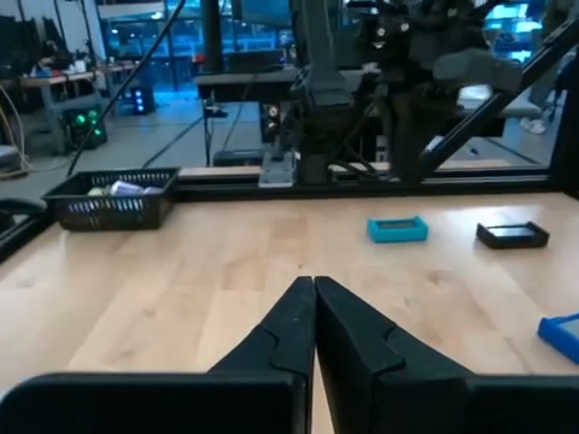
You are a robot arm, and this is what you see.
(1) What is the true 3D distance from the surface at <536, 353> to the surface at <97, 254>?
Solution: 0.426 m
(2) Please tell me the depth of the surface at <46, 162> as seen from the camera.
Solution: 3.689 m
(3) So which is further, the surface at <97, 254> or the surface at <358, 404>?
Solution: the surface at <97, 254>
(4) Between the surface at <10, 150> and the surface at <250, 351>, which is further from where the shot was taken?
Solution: the surface at <10, 150>
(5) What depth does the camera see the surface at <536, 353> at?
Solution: 0.284 m
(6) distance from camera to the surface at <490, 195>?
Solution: 0.564 m
